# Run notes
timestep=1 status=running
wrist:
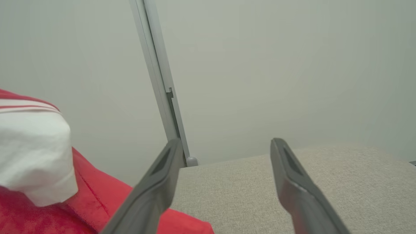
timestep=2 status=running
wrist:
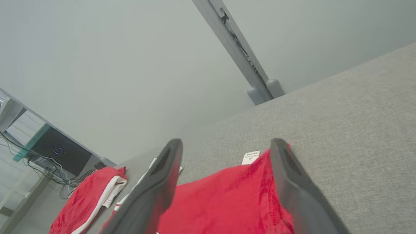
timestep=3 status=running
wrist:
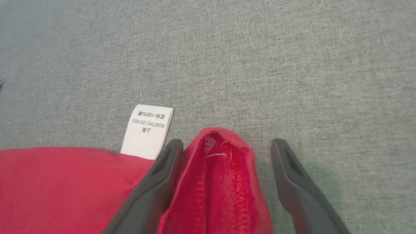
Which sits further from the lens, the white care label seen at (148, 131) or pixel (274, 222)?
the white care label seen at (148, 131)

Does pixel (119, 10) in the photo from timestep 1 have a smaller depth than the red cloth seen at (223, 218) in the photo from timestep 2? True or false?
false

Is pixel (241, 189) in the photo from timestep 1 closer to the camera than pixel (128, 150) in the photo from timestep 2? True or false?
true

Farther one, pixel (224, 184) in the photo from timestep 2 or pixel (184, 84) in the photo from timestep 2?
pixel (184, 84) in the photo from timestep 2

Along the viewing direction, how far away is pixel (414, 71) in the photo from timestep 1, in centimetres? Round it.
68 cm

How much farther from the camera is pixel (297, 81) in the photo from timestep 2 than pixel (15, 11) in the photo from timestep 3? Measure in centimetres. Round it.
42 cm

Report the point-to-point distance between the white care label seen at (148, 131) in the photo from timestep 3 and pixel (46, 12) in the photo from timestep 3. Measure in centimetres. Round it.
19 cm

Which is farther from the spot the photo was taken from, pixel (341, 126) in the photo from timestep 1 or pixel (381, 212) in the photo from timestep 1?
pixel (341, 126) in the photo from timestep 1

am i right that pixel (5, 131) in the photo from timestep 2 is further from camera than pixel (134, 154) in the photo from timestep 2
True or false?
true

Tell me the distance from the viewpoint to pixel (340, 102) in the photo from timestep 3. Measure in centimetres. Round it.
9 cm

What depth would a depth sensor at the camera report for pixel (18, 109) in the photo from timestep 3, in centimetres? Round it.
17 cm

